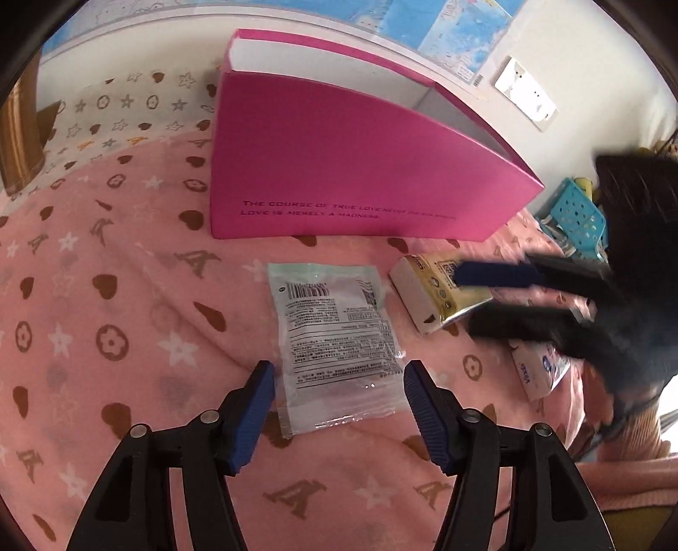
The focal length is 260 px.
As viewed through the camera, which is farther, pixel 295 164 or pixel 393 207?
pixel 393 207

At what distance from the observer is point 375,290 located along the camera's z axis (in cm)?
15.3

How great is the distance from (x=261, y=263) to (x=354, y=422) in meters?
0.097

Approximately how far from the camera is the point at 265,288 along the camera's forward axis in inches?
5.25

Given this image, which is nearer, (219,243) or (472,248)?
(219,243)

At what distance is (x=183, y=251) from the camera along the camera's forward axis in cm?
13.1

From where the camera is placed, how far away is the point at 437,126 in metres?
0.104

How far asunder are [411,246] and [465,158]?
3.06 inches

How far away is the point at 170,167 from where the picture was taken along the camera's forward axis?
6.39 inches

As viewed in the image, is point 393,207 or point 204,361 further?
point 393,207

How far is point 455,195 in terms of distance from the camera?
0.157 meters

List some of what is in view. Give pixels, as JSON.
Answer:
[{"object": "flat packet", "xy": [335, 335]}]

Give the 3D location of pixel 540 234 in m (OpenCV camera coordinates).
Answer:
(0.361, -0.114, 0.360)

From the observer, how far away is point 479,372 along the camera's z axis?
15.7 cm

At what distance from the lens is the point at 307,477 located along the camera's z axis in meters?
0.097

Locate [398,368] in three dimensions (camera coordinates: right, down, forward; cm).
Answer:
(3.1, 3.8, 13.3)

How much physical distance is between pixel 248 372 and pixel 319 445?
0.048 metres

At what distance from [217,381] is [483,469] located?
4.37 inches
